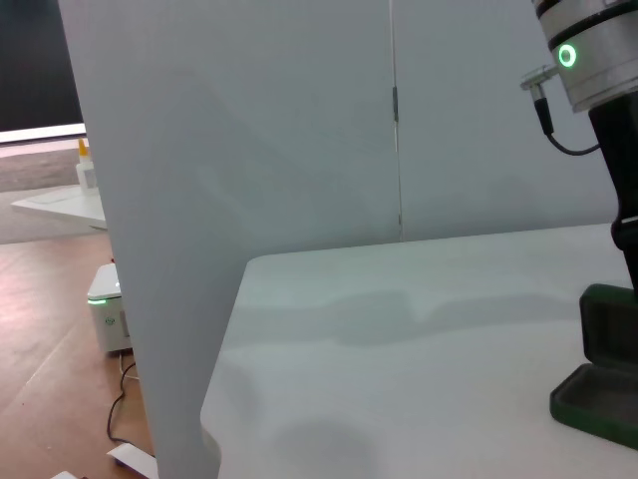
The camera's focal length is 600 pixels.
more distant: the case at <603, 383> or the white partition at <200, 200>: The white partition.
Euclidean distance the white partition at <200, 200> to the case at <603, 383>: 56.4 cm.
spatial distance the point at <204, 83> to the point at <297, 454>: 52.6 cm.
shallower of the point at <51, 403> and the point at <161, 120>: The point at <161, 120>.
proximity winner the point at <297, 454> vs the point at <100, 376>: The point at <297, 454>.
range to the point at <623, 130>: 36.1 cm.
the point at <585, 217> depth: 86.2 cm.
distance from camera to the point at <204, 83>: 78.2 cm.
